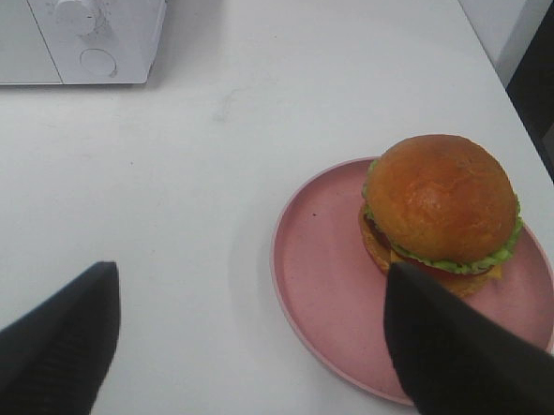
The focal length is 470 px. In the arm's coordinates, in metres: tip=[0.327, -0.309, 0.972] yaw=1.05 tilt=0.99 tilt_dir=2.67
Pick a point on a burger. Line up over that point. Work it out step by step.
Burger: pixel (441, 200)
Spot straight below the gripper: below the picture
Offset right in the picture ≈ 0.108 m
Offset up in the picture ≈ 0.108 m
Picture right, in the arm's axes = (cos(yaw), sin(yaw)) = (cos(1.05), sin(1.05)) = (0.498, 0.867)
Picture up, in the arm's axes = (-sin(yaw), cos(yaw)) = (-0.867, 0.498)
Move = offset right × picture right + offset up × picture up = 0.108 × (0.498, 0.867) + 0.108 × (-0.867, 0.498) = (-0.040, 0.147) m
Goal = tip + move = (0.327, -0.309) + (-0.040, 0.147) = (0.287, -0.162) m
Distance to move = √((-0.040)² + 0.147²) = 0.152 m
Already lined up (within 0.02 m)? 0.152 ≥ 0.02, so no
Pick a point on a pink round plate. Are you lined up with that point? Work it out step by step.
Pink round plate: pixel (320, 265)
Spot straight below the gripper: below the picture
Offset right in the picture ≈ 0.040 m
Offset up in the picture ≈ 0.111 m
Picture right, in the arm's axes = (cos(yaw), sin(yaw)) = (cos(1.05), sin(1.05)) = (0.498, 0.867)
Picture up, in the arm's axes = (-sin(yaw), cos(yaw)) = (-0.867, 0.498)
Move = offset right × picture right + offset up × picture up = 0.040 × (0.498, 0.867) + 0.111 × (-0.867, 0.498) = (-0.076, 0.090) m
Goal = tip + move = (0.327, -0.309) + (-0.076, 0.090) = (0.251, -0.219) m
Distance to move = √((-0.076)² + 0.090²) = 0.118 m
Lined up (within 0.02 m)? 0.118 ≥ 0.02, so no
